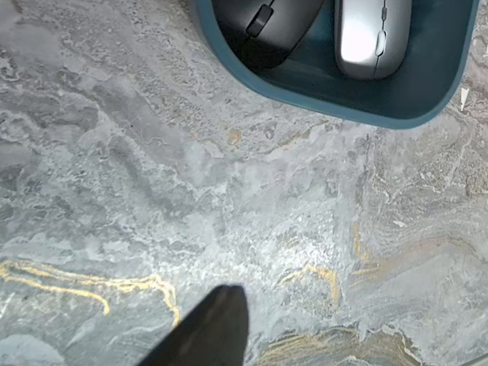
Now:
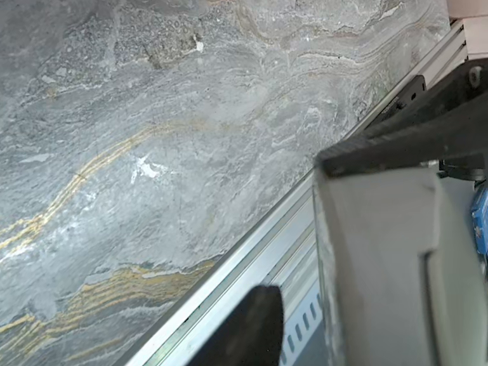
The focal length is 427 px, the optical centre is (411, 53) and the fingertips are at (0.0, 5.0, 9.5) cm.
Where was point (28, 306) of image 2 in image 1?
[356, 323]
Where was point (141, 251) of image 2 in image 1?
[411, 328]
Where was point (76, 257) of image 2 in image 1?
[386, 305]
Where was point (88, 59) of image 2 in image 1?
[441, 172]
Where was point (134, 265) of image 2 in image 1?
[404, 336]
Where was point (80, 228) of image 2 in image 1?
[395, 285]
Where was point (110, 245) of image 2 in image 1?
[401, 309]
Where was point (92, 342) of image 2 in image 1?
out of view
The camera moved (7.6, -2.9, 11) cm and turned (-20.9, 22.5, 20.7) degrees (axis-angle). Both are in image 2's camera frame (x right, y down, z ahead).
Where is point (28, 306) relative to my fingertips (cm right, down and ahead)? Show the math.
Match in image 1: (356, 323)
Lens distortion: small
With the camera's turn undone = (356, 323) rotated by (20.9, -22.5, -20.7) degrees = (264, 184)
Shift in x = 264 − 28 = 236 px
Pixels from centre = 264 − 411 = -147 px
Depth = (focal length × move right − pixels from centre × move ahead) ÷ shift = (427 × 7.6 − (-147) × 11) ÷ 236 = (3245.2 − (-1617)) ÷ 236 = 4862.2 ÷ 236 = 20.6 cm
Right of the camera ≈ -18.5 cm
Down from the camera ≈ 11.4 cm
From the fingertips = (right, down, depth) − fingertips = (-18.5, 11.4, 20.6) − (0.0, 5.0, 9.5) = (-18.5, 6.4, 11.1) cm
Between the fingers? no
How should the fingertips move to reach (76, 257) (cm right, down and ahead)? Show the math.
Match in image 1: (386, 305)
Lens distortion: small
With the camera's turn undone = (386, 305) rotated by (20.9, -22.5, -20.7) degrees = (284, 158)
Shift in x = 284 − 76 = 208 px
Pixels from centre = 284 − 411 = -127 px
Depth = (focal length × move right − pixels from centre × move ahead) ÷ shift = (427 × 7.6 − (-127) × 11) ÷ 208 = (3245.2 − (-1397)) ÷ 208 = 4642.2 ÷ 208 = 22.3 cm
Right of the camera ≈ -17.5 cm
Down from the camera ≈ 10.0 cm
From the fingertips = (right, down, depth) − fingertips = (-17.5, 10.0, 22.3) − (0.0, 5.0, 9.5) = (-17.5, 5.0, 12.8) cm
Between the fingers? no
